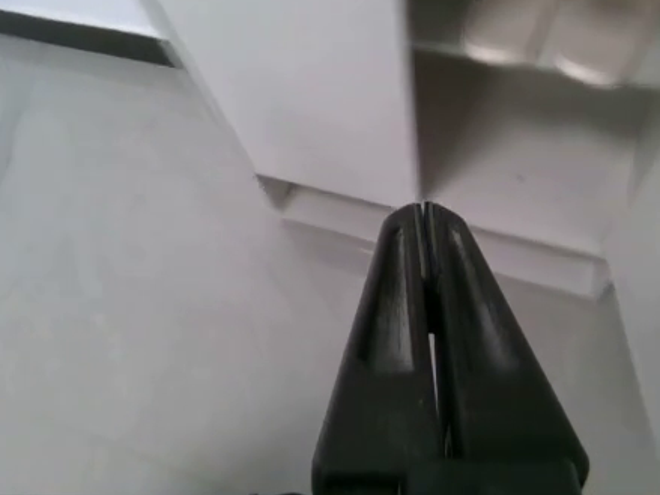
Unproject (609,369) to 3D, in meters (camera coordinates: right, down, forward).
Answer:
(0.422, 0.185, 0.693)

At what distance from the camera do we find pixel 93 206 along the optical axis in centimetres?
106.6

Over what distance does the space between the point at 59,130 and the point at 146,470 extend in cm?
79.9

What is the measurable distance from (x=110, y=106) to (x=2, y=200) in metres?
0.305

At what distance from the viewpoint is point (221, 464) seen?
0.799 meters

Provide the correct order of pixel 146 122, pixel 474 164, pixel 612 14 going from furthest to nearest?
pixel 146 122 → pixel 474 164 → pixel 612 14

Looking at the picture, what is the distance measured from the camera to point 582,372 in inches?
27.61

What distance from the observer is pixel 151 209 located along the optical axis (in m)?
1.028

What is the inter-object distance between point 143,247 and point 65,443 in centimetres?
35.9

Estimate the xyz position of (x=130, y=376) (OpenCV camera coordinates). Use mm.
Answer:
(-342, 224, 892)

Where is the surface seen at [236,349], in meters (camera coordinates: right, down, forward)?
(-0.155, 0.174, 0.856)

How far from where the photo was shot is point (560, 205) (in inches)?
26.48

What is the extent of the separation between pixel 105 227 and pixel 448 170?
0.695 m

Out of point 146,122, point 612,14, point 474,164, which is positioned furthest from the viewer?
point 146,122

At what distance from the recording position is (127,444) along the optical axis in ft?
2.789

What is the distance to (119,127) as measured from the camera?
1154 mm

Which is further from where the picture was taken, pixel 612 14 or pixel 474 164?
pixel 474 164

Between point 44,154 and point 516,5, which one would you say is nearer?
point 516,5

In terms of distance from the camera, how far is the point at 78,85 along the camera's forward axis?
47.78 inches

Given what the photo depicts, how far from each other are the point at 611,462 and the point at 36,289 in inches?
41.19

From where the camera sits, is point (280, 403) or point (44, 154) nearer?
point (280, 403)

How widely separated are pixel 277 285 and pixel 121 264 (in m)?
0.320

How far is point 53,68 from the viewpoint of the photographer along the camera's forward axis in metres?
1.246
